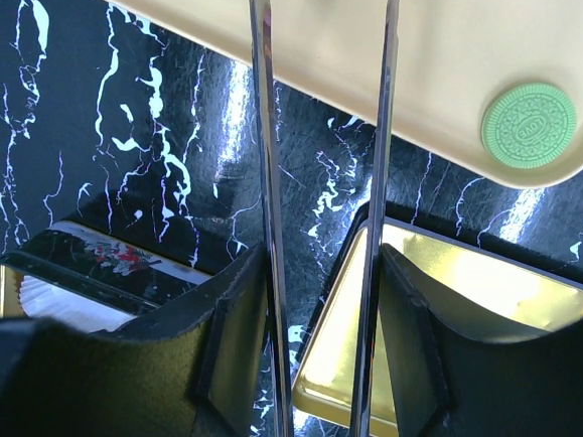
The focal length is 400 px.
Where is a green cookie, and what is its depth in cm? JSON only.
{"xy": [528, 123], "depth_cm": 20.1}
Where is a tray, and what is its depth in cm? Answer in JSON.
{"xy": [473, 24], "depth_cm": 19.3}
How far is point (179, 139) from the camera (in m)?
0.24
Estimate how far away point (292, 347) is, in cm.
29.4
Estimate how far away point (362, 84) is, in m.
0.21
